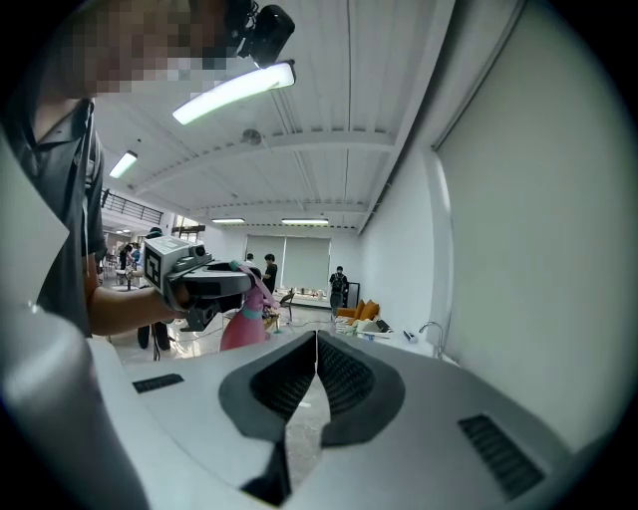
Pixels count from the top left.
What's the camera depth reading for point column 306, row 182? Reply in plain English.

Around 2.47 m.

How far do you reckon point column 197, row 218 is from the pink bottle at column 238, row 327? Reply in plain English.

I'd say 5.36 m.

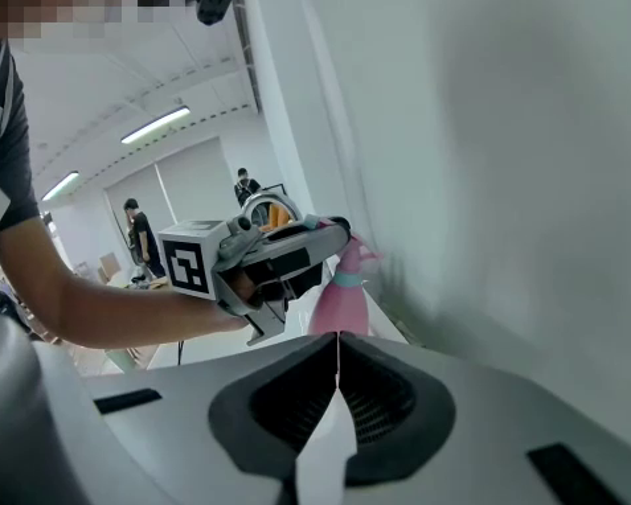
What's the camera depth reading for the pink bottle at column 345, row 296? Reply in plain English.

Around 0.22 m.

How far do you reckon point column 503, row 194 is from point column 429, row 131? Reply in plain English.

I'd say 0.17 m.

